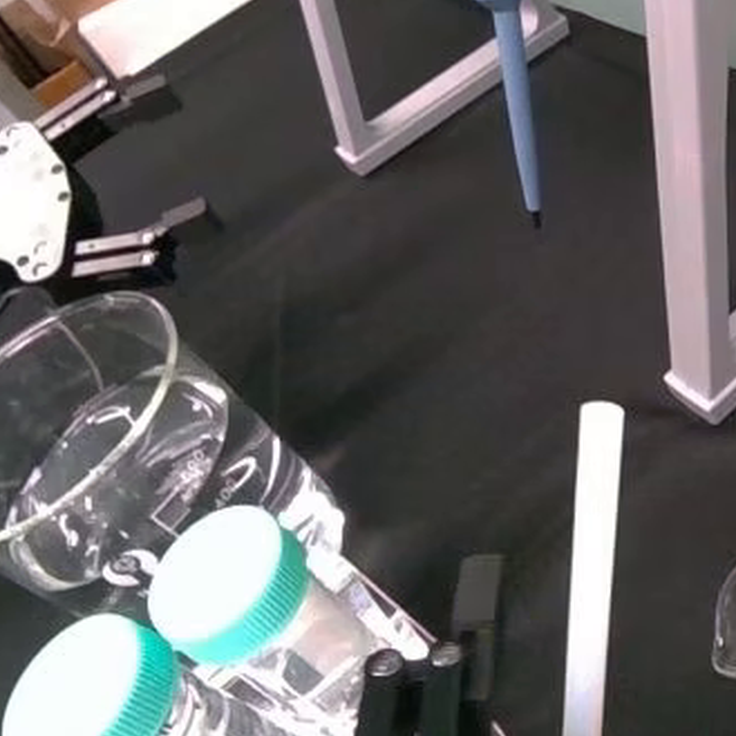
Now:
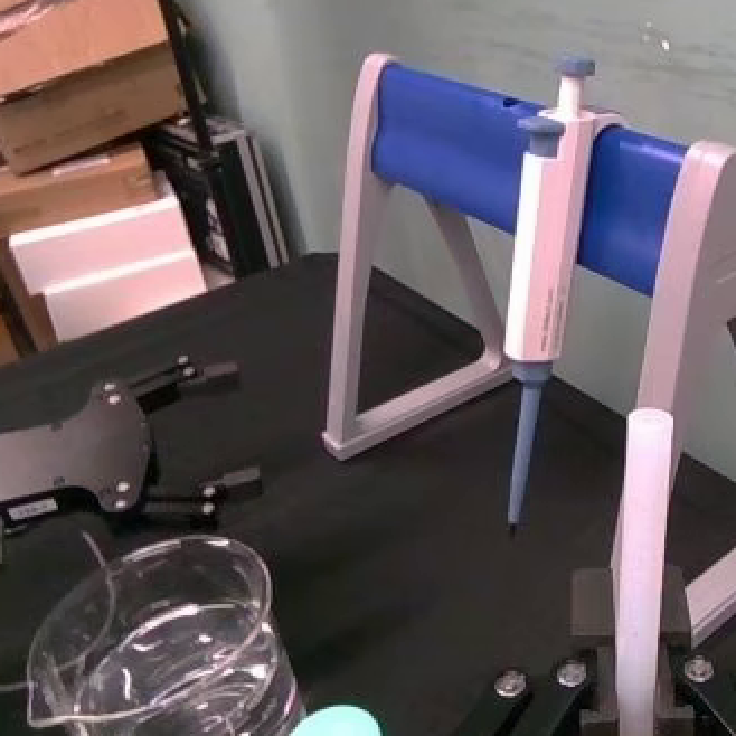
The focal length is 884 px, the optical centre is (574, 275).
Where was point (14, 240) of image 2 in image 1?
[83, 24]
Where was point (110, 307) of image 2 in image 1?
hidden
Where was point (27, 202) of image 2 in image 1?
out of view
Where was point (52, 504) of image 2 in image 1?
out of view
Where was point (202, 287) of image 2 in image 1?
hidden
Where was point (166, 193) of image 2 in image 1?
out of view
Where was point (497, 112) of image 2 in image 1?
out of view
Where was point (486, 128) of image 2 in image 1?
out of view
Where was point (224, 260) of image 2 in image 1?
out of view
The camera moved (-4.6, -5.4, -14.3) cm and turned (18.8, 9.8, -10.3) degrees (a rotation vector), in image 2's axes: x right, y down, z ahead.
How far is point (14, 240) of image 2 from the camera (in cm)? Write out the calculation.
Match in image 1: (83, 24)
Lens distortion: small
Corrected for the turn = (83, 24) rotated by (-18.8, -9.8, 10.3) degrees = (-69, 207)
Parallax in x = -69 - 14 = -83 px
Pixels from centre = -69 - 574 = -643 px
Depth = (focal length · move right - pixels from centre · move ahead) / parallax = (884 · (-4.6) - (-643) · (-14.3)) / (-83) = (-4066.4 - 9194.9) / (-83) = -13261.3 / (-83) = 159.8 cm
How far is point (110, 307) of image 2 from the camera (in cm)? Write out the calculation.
Match in image 1: hidden, so can't triangulate
Estimated depth ≈ 170.4 cm
